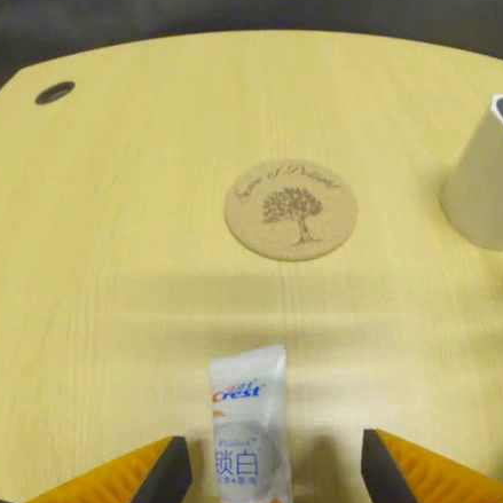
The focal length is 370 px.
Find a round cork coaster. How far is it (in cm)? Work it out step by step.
Location: (290, 199)
Opposite edges: (225, 210), (356, 210)
Apparent span = 356 - 225 = 131 px
True span: about 9.7 cm
Depth = focal length * true span / apparent span = 370 * 9.7 / 131 = 27.4 cm
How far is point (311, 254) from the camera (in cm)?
24.2
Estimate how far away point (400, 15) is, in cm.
49.3
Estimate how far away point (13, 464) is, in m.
0.156
